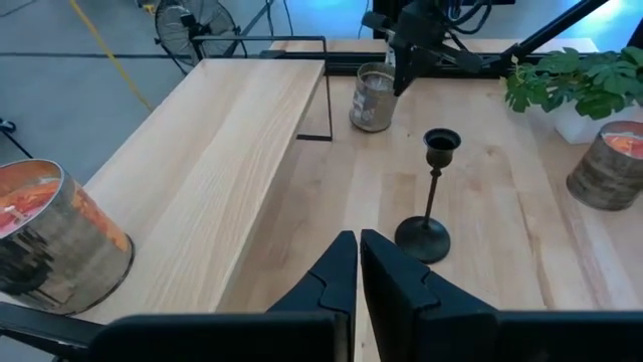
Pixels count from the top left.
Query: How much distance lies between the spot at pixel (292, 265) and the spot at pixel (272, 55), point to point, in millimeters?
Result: 559
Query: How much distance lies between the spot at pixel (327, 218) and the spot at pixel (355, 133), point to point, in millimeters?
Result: 192
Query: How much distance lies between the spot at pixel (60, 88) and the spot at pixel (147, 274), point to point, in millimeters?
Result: 3258
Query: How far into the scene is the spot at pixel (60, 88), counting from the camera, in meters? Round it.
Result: 2.65
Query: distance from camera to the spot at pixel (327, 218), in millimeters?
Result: 458
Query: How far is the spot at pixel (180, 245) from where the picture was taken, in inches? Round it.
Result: 11
